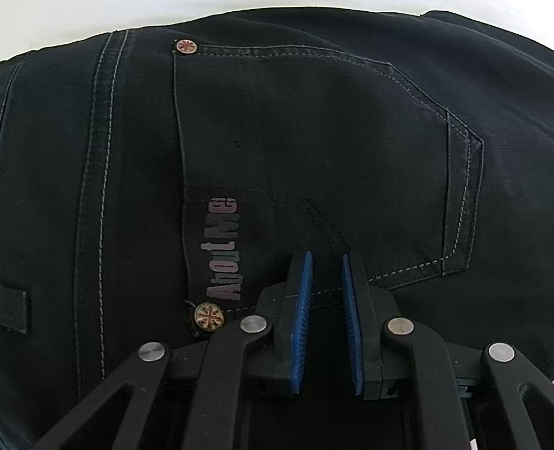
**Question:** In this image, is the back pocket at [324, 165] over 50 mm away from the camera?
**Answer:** Yep

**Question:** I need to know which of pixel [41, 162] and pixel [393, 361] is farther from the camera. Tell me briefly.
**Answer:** pixel [41, 162]

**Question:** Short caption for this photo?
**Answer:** Gripper over a dark garment's pocket

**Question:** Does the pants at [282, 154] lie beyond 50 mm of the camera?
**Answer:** Yep

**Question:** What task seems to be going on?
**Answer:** Handling or folding dark clothing

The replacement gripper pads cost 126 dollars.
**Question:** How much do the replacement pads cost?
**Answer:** The replacement pads cost 126 dollars.

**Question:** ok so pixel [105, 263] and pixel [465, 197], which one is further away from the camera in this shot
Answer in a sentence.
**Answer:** I think pixel [465, 197].

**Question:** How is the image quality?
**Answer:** The image is fairly sharp, though the dark fabric hides some detail in the shadows.

